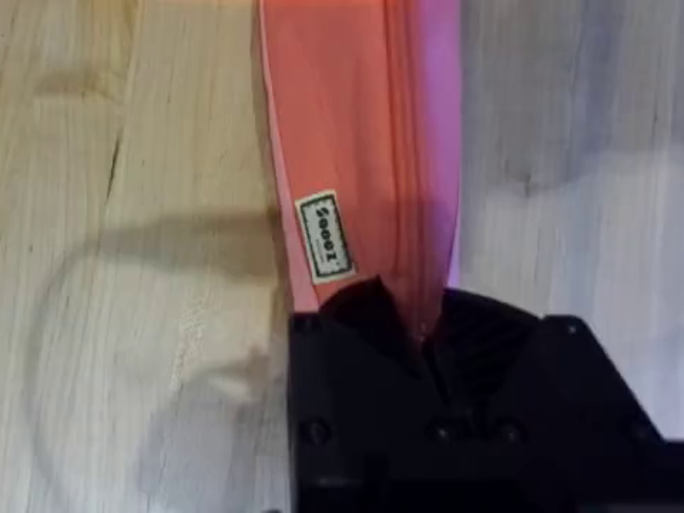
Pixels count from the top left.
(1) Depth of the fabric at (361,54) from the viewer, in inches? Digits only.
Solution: 7.5
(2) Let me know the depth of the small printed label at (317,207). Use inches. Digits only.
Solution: 8.2
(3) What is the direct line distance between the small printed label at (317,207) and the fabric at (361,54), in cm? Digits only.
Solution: 5.9
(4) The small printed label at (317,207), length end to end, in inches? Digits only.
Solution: 1.4
